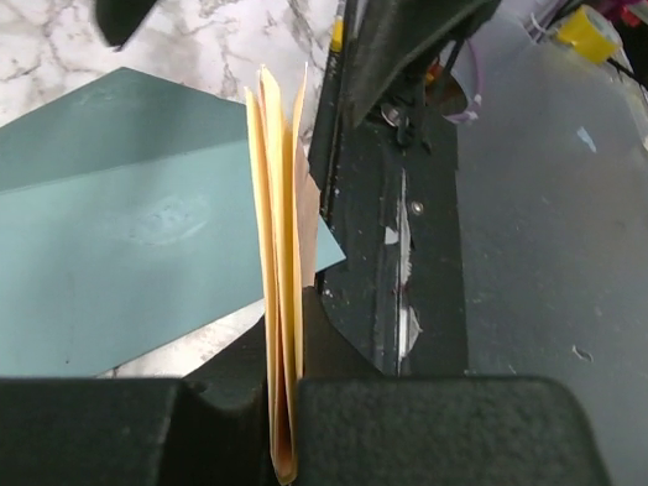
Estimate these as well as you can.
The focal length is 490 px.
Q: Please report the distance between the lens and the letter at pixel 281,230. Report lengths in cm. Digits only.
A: 8.1
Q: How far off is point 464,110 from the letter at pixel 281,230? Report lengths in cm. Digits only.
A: 49.2
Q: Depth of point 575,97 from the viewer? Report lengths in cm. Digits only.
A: 69.8
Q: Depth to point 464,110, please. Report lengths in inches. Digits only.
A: 20.6
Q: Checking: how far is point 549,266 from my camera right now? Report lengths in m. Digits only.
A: 0.464
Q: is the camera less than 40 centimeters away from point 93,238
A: Yes
